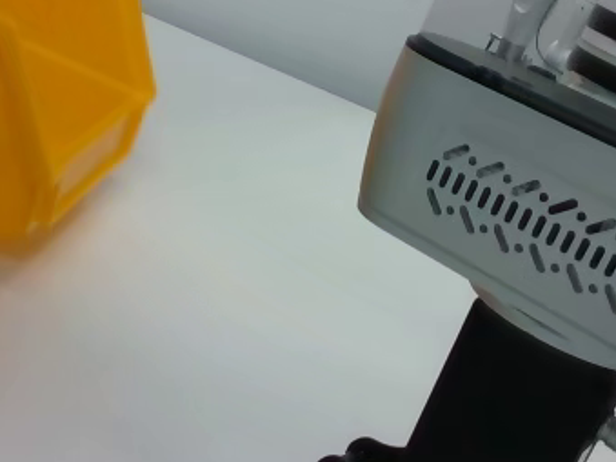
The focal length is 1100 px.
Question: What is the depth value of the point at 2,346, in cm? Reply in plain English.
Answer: 45.6 cm or so.

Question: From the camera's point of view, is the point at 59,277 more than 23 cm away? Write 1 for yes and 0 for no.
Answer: 1

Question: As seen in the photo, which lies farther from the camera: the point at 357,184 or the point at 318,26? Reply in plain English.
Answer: The more distant is the point at 318,26.

